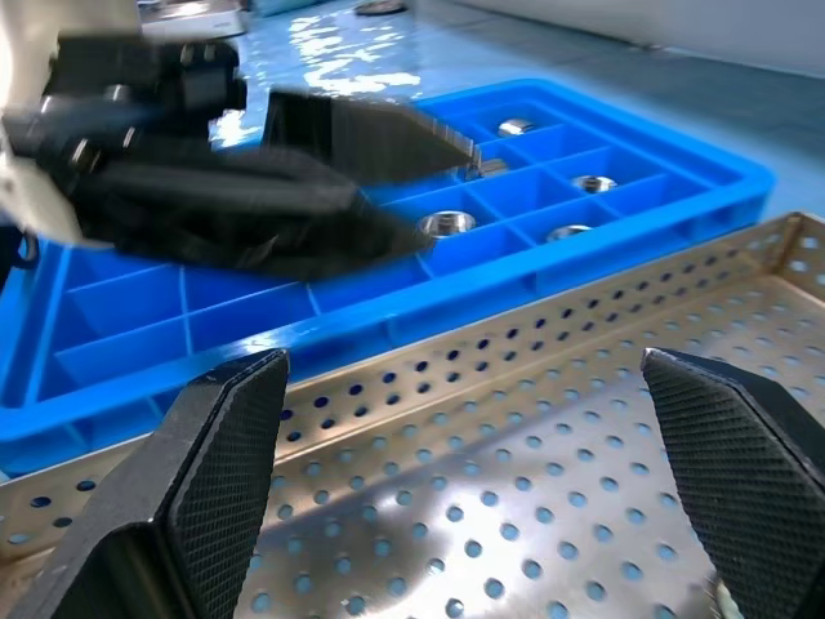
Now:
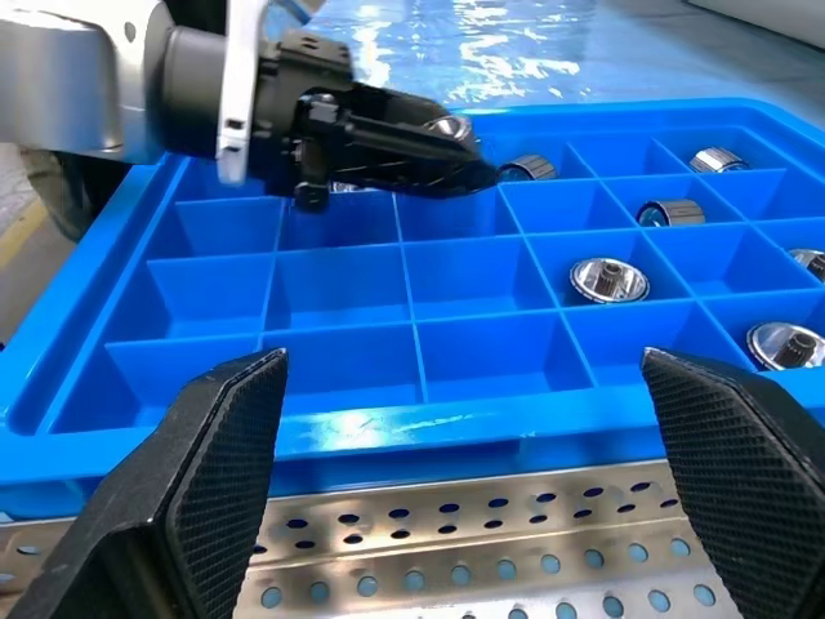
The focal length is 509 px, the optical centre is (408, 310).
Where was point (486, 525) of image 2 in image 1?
[389, 402]
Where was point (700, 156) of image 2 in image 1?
[503, 126]
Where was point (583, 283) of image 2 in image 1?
[428, 232]
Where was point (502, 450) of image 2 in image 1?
[378, 336]
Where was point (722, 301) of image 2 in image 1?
[523, 218]
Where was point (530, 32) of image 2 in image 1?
[363, 54]
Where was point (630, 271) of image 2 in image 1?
[461, 215]
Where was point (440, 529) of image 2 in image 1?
[354, 415]
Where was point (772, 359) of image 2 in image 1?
hidden
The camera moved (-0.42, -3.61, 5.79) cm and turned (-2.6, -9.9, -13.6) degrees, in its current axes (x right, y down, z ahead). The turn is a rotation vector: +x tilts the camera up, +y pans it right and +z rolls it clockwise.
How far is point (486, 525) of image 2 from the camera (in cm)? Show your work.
Match in image 1: (389, 402)
Lens distortion: small
With the camera's turn undone = (389, 402) rotated by (2.6, 9.9, 13.6) degrees = (458, 382)
Disparity in y = 382 - 525 = -143 px
Pixels from centre = 382 - 310 = 72 px
Depth = (focal length * move down - pixels from centre * move ahead) / disparity = (509 * (-3.61) - 72 * 5.79) / (-143) = (-1837.49 - 416.88) / (-143) = -2254.37 / (-143) = 15.8 cm
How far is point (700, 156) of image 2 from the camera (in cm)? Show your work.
Match in image 1: (503, 126)
Lens distortion: small
With the camera's turn undone = (503, 126) rotated by (2.6, 9.9, 13.6) degrees = (647, 129)
Disparity in x = 647 - 700 = -53 px
Pixels from centre = 647 - 408 = 239 px
Depth = (focal length * move right - pixels from centre * move ahead) / disparity = (509 * (-0.42) - 239 * 5.79) / (-53) = (-213.78 - 1383.81) / (-53) = -1597.59 / (-53) = 30.1 cm
